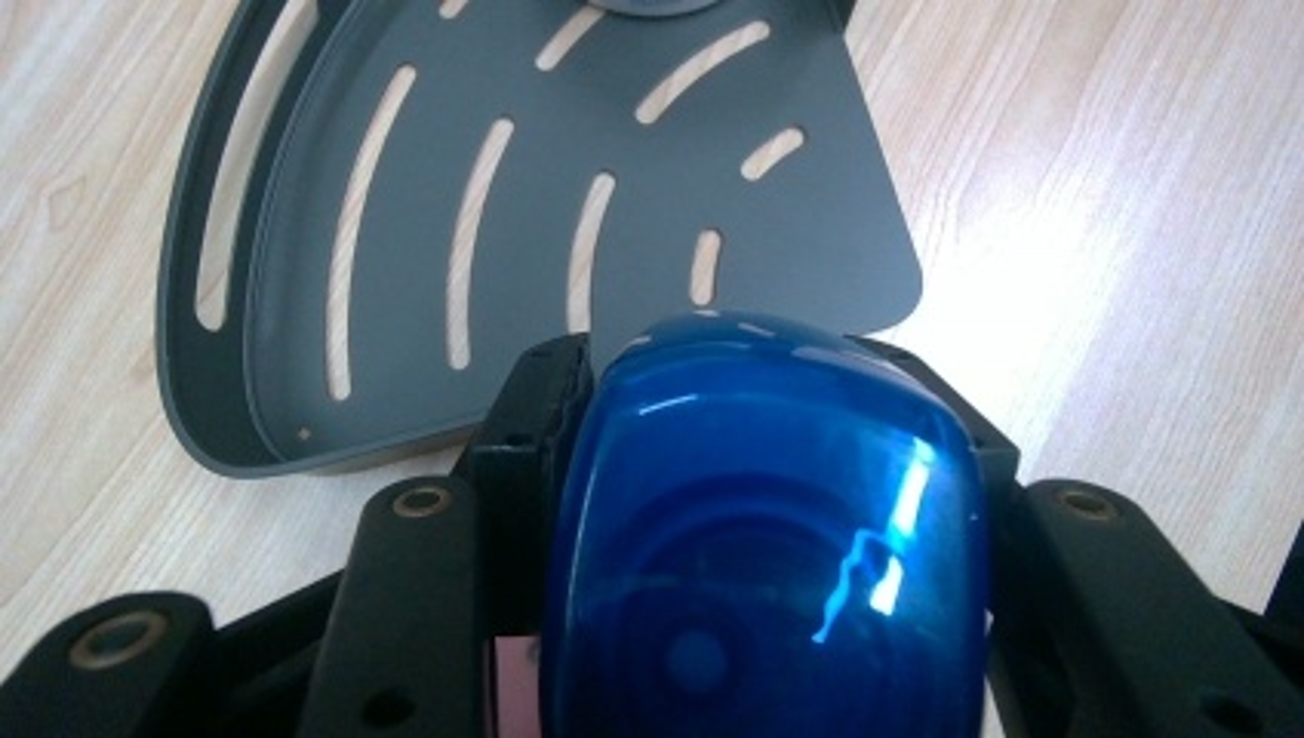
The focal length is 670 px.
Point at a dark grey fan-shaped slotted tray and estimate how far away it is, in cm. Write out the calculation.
Pixel: (816, 265)
Edge pixels: (163, 264), (858, 92)
Size in pixels = sqrt((858 - 163)**2 + (264 - 92)**2) = 716 px
Real size ~ 22.0 cm
Distance = focal length * real size / size in pixels = 670 * 22.0 / 716 = 20.6 cm
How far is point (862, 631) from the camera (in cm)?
6.5
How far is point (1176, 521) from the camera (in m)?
0.206
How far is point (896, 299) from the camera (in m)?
0.216
